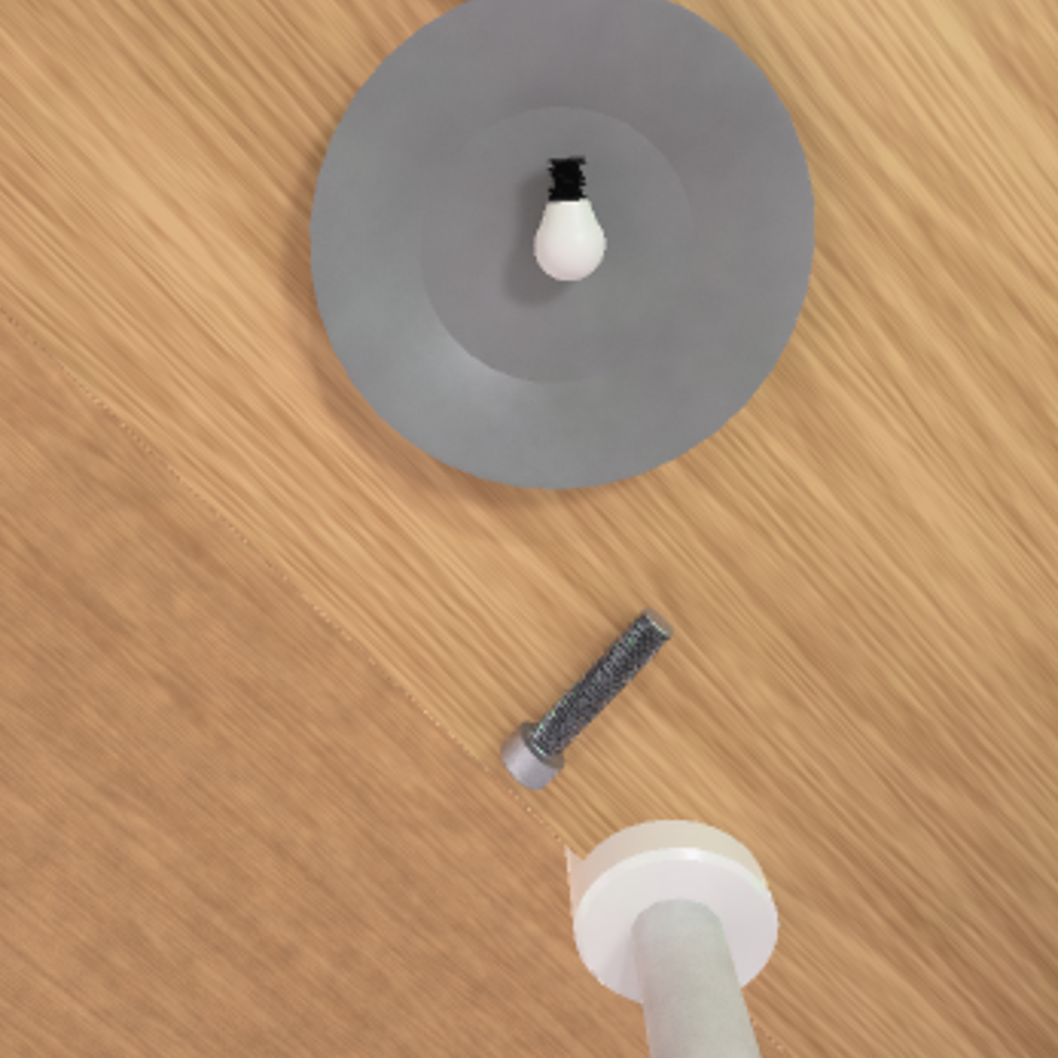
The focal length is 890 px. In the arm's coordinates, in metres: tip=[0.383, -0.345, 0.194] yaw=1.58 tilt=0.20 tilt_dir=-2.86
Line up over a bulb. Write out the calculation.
Bulb: pixel (568, 227)
Spot straight below the gripper: (511, 270)
Gap right in the picture ≈ 0.019 m
Gap up in the picture ≈ 0.017 m
Picture right, in the arm's axes = (cos(yaw), sin(yaw)) = (cos(1.58), sin(1.58)) = (-0.009, 1.000)
Picture up, in the arm's axes = (-sin(yaw), cos(yaw)) = (-1.000, -0.009)
Move = gap right × picture right + gap up × picture up = 0.019 × (-0.009, 1.000) + 0.017 × (-1.000, -0.009) = (-0.017, 0.019) m
New position = tip + move = (0.383, -0.345) + (-0.017, 0.019) = (0.366, -0.326) m
Distance to move = √((-0.017)² + 0.019²) = 0.025 m
Already lined up (within 0.02 m)? 0.025 ≥ 0.02, so no
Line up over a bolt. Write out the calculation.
Bolt: pixel (580, 702)
Spot straight below the gripper: (511, 270)
Gap right in the picture ≈ 0.026 m
Gap up in the picture ≈ -0.175 m
Picture right, in the arm's axes = (cos(yaw), sin(yaw)) = (cos(1.58), sin(1.58)) = (-0.009, 1.000)
Picture up, in the arm's axes = (-sin(yaw), cos(yaw)) = (-1.000, -0.009)
Move = gap right × picture right + gap up × picture up = 0.026 × (-0.009, 1.000) + (-0.175) × (-1.000, -0.009) = (0.175, 0.028) m
New position = tip + move = (0.383, -0.345) + (0.175, 0.028) = (0.558, -0.317) m
Distance to move = √(0.175² + 0.028²) = 0.177 m
Already lined up (within 0.02 m)? 0.177 ≥ 0.02, so no
